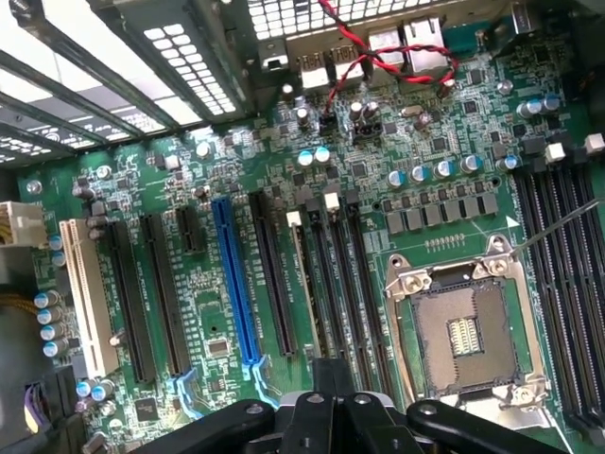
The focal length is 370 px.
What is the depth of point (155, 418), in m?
0.209
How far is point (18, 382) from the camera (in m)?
0.194
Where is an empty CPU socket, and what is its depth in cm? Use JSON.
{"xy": [463, 332], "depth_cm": 20.4}
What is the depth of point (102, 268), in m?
0.210
